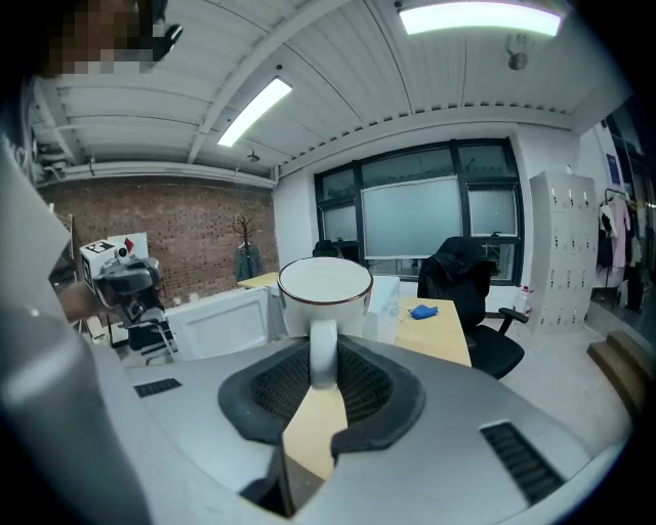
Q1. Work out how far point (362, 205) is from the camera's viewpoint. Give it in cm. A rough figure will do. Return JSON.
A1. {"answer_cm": 278}

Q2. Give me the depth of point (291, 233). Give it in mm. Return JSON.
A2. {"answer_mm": 3448}

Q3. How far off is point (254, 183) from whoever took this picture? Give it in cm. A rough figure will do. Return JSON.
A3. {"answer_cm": 289}

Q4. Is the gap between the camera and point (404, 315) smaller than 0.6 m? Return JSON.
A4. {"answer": false}

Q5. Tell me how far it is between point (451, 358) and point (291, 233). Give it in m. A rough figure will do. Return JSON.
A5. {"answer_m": 3.44}

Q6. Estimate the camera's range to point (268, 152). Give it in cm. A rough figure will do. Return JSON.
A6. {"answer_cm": 250}

